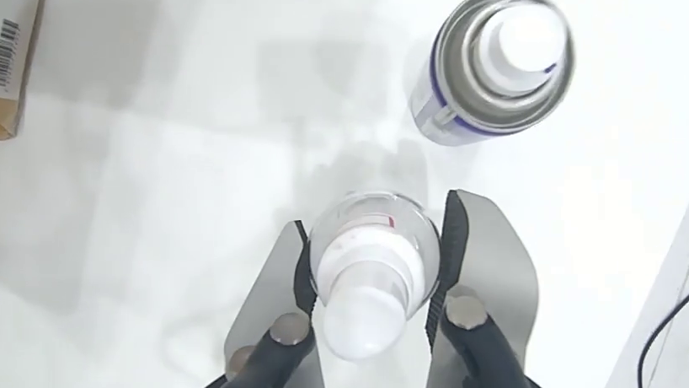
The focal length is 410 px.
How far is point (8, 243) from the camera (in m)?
0.22
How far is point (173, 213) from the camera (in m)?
0.22
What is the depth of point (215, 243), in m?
0.23
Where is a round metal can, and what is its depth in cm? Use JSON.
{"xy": [499, 71], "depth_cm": 10.9}
